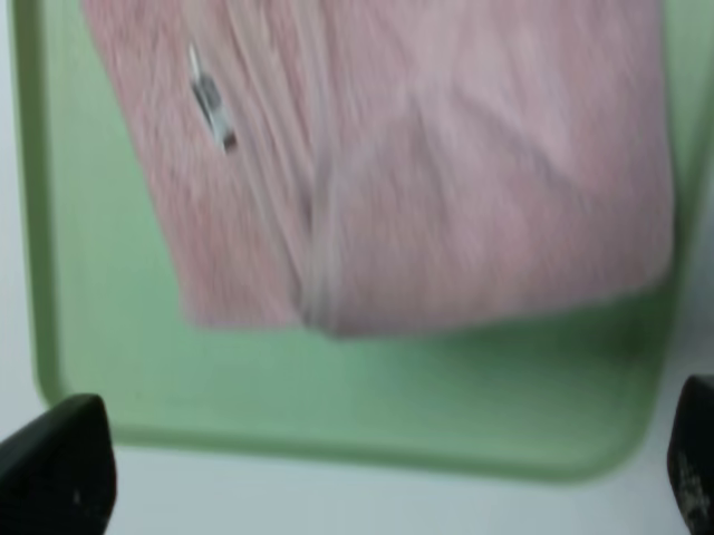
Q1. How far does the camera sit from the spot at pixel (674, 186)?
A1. 27 centimeters

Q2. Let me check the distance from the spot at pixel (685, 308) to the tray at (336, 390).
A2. 15 centimeters

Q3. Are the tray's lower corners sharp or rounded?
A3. Rounded

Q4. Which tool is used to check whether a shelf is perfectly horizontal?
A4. A spirit level

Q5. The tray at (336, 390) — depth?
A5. 30 centimeters

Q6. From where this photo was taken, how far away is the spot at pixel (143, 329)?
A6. 29 centimeters

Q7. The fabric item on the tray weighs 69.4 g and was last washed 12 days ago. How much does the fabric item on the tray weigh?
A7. 69.4 g

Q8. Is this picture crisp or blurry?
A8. Blurry

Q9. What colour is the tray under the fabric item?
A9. Light green

